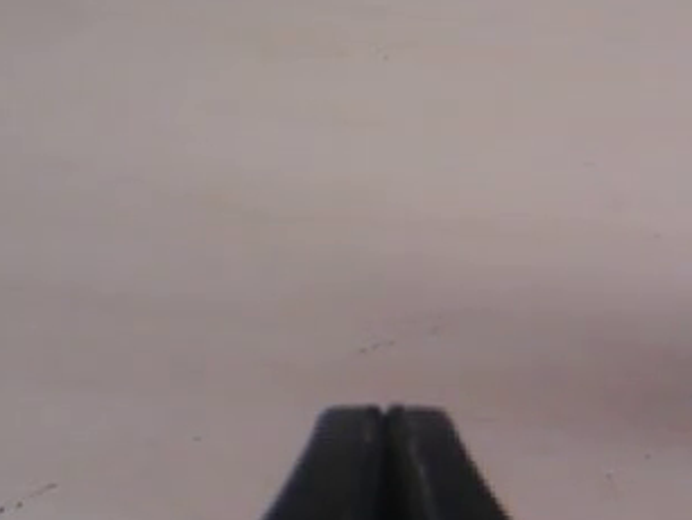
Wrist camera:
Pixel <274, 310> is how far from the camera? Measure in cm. 40.0cm.
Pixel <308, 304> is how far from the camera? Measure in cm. 40.2cm.
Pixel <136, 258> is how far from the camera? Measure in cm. 41.9cm.
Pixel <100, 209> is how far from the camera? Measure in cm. 44.1cm.
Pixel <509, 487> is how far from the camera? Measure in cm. 34.2cm.
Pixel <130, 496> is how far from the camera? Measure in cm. 33.6cm.
